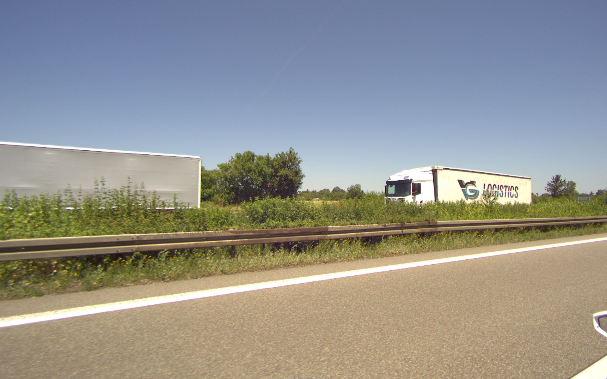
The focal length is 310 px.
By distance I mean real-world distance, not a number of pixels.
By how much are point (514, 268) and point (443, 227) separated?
3.27 metres

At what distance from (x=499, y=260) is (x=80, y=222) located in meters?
9.19

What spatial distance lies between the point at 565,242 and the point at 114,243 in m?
12.9

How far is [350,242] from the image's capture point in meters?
7.63

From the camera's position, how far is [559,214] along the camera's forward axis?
536 inches

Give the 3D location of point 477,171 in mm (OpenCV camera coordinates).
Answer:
(13963, -1564, 25323)

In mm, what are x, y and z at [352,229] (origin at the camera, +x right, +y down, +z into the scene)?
(1174, 909, 7852)

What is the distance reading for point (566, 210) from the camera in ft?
47.6

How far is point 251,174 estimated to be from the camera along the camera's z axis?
47.1 m

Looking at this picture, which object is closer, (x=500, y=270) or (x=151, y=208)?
(x=500, y=270)

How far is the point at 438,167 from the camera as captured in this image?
22826 millimetres

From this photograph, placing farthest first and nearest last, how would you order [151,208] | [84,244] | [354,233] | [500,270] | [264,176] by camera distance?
[264,176] → [354,233] → [151,208] → [500,270] → [84,244]

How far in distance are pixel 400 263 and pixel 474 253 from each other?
2.61 meters

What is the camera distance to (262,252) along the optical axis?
739cm

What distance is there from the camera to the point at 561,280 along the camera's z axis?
5564 mm

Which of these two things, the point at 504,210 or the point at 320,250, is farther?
the point at 504,210

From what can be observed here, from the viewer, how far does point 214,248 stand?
6.05m

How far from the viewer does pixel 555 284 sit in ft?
17.6

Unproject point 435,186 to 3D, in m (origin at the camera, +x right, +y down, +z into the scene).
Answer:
(9.36, -0.34, 22.55)

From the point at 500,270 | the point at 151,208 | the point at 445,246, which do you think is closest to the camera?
the point at 500,270

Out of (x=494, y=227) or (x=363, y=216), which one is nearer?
(x=363, y=216)

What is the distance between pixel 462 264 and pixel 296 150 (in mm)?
43816

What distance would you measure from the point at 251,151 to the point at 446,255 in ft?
148
